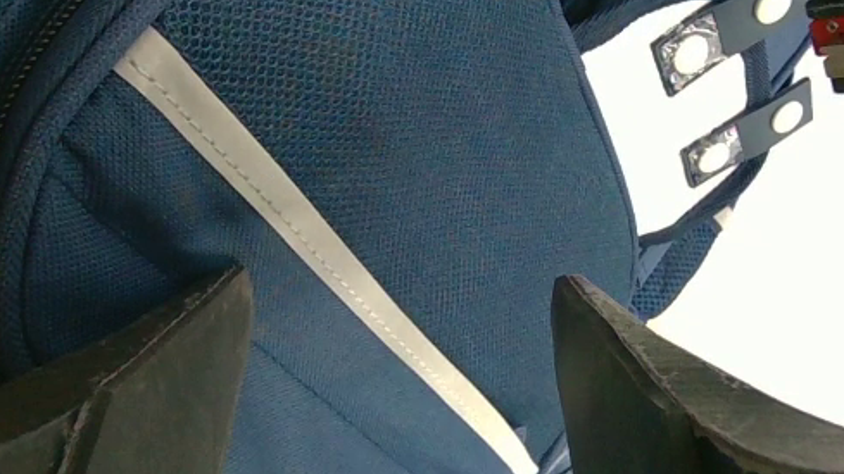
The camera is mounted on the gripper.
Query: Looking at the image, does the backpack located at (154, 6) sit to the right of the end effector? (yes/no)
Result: no
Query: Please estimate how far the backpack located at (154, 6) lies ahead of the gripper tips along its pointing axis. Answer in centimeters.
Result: 0.7
